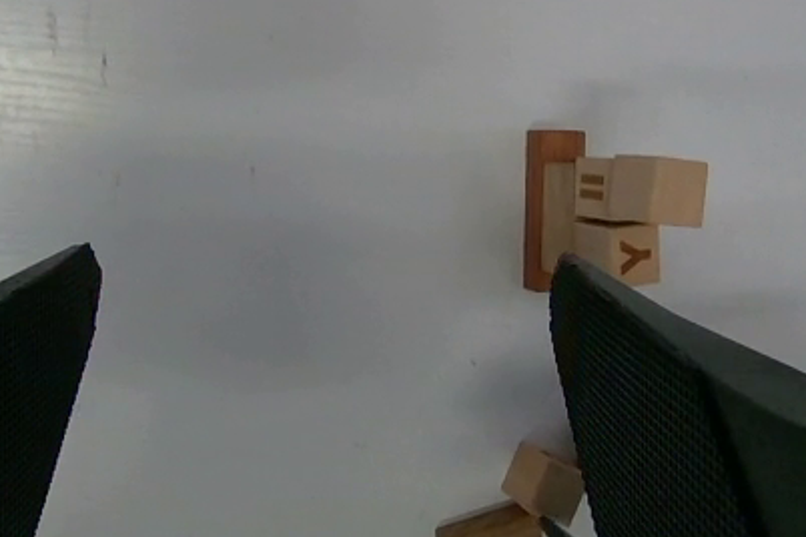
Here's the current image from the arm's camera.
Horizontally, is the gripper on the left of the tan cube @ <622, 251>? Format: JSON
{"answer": true}
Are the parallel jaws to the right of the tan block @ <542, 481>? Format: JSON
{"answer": false}
